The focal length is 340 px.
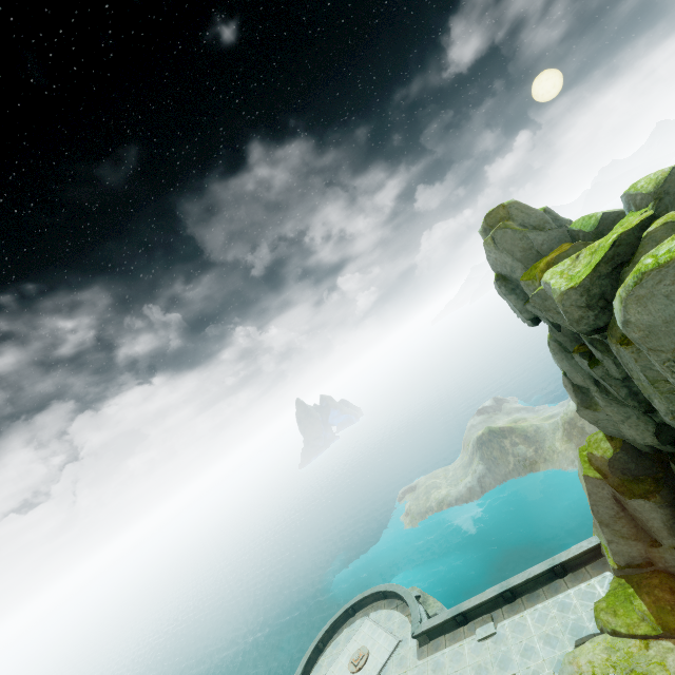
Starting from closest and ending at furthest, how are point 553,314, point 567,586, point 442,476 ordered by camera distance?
point 553,314 < point 567,586 < point 442,476

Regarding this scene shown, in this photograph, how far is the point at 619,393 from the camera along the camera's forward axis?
1466cm

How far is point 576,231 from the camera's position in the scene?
14.6 metres

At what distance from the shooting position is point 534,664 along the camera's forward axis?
59.5 ft

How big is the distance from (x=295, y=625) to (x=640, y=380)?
81.2 meters

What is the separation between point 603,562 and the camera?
808 inches

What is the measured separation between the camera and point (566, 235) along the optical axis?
1602cm

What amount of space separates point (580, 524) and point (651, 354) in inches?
1903

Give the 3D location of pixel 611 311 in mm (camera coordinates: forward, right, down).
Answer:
(9648, 7824, -739)

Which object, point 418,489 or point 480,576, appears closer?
point 480,576

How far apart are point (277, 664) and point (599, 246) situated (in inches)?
3149

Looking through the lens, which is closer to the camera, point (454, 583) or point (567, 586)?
point (567, 586)

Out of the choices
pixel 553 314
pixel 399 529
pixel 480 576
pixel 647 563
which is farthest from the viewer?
pixel 399 529

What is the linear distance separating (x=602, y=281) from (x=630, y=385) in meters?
7.60

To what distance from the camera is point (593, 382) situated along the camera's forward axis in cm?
1670

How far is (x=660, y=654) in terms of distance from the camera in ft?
48.2

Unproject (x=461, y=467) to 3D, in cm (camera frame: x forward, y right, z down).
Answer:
(6612, 2428, 2552)

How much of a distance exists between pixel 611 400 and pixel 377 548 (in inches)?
2337

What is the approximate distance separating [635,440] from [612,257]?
12.4 m

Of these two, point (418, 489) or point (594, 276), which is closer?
point (594, 276)

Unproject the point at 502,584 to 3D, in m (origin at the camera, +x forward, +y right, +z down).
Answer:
(22.77, 11.13, 16.68)

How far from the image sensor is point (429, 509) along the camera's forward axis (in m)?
60.7

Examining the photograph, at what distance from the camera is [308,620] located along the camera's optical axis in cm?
6512
